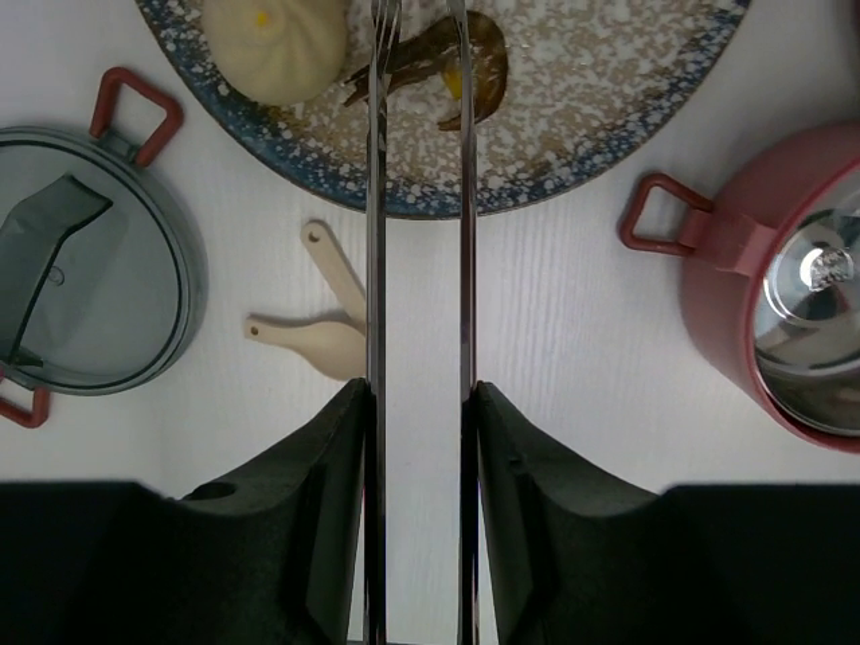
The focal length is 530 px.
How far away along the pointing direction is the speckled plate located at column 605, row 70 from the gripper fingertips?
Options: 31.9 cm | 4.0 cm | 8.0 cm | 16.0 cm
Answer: 16.0 cm
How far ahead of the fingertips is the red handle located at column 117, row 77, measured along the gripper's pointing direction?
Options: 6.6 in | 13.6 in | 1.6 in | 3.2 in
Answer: 6.6 in
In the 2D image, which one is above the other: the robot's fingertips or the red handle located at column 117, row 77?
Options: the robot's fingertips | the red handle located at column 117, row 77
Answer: the red handle located at column 117, row 77
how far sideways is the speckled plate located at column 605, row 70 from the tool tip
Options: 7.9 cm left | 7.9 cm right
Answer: 7.9 cm right
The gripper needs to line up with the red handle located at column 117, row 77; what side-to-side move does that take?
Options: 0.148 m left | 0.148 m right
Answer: 0.148 m left
